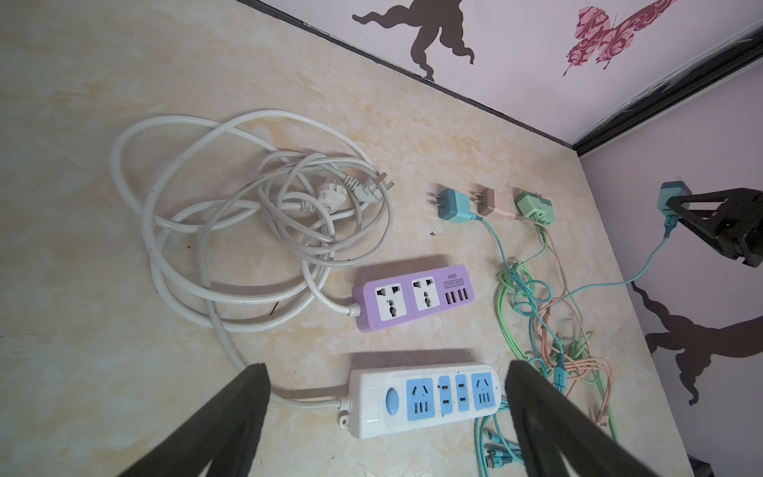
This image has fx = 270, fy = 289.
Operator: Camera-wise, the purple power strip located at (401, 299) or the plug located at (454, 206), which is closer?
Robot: The purple power strip.
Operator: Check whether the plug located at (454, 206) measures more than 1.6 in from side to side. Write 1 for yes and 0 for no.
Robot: 1
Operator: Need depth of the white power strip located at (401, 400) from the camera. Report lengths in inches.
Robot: 10.4 in.
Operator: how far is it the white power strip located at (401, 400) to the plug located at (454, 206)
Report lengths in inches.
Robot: 9.8 in.
